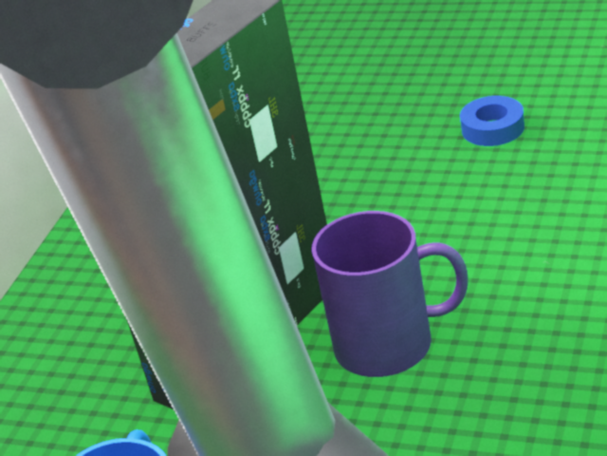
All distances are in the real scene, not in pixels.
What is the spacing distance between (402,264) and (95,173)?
47.0 cm

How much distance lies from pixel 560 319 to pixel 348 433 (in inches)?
15.22

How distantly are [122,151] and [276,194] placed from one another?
0.50 m

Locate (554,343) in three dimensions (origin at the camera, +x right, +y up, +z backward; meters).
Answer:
(0.202, -0.093, -1.085)

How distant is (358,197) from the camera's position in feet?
4.25

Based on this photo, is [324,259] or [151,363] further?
[324,259]

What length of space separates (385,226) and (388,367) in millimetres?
113

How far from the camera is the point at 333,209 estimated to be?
128.6cm

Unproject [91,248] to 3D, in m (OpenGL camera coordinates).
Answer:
(-0.103, -0.010, -0.653)

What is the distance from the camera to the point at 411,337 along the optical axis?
107.6 centimetres

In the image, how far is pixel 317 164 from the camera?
135.3 cm

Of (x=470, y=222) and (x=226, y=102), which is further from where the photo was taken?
(x=470, y=222)

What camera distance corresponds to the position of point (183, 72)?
1.979 feet

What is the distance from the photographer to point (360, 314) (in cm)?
105.1

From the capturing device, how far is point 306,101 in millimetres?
1456

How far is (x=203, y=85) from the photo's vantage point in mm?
981

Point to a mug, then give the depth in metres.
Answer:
[382,298], 1.041 metres

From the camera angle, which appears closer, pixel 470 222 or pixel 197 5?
pixel 470 222
